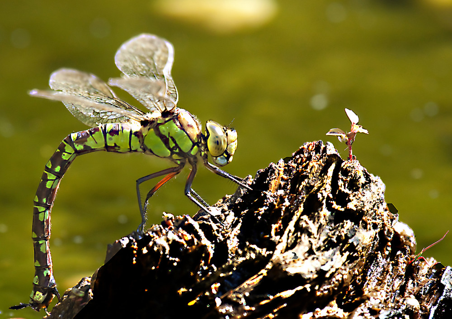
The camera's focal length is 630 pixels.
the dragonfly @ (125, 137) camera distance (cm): 13
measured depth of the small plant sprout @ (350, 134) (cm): 13
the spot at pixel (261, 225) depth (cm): 12
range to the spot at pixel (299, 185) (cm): 13
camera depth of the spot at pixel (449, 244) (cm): 18
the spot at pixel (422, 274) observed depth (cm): 13
